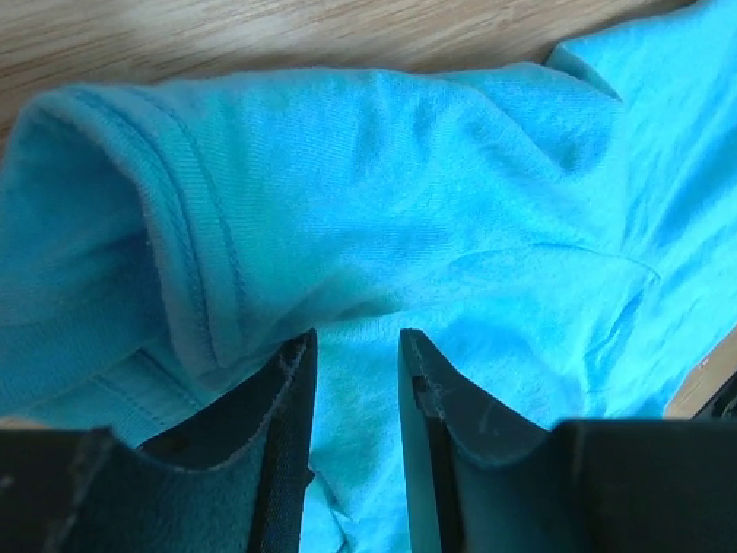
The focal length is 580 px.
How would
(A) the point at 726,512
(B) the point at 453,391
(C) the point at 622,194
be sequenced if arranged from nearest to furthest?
(A) the point at 726,512, (B) the point at 453,391, (C) the point at 622,194

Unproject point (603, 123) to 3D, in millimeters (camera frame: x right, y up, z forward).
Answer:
(71, 47, 172)

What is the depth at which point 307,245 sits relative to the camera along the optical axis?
12.9 centimetres

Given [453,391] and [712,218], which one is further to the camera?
[712,218]

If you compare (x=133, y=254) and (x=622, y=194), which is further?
(x=622, y=194)

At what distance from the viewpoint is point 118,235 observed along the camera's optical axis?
10.2 centimetres

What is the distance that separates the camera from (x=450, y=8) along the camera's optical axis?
0.13 metres

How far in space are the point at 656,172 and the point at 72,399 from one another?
21.4cm

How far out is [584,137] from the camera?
0.559 feet

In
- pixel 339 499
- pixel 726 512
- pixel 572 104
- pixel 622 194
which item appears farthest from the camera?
pixel 622 194

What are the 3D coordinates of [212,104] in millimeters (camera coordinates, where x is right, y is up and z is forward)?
(-28, 30, 100)

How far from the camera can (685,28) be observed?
18.9 cm

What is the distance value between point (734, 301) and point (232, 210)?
0.36 m

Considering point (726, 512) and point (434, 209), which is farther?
point (434, 209)

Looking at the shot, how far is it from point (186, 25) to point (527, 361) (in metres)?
0.17

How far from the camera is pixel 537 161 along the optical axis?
16.1 cm

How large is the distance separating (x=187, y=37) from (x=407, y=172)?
0.06 meters

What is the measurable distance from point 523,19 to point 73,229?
121 mm

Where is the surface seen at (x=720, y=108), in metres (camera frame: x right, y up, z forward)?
(0.146, 0.070, 0.234)

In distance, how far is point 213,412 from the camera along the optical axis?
0.09 metres

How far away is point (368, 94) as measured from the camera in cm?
11.9

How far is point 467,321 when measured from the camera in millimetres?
185
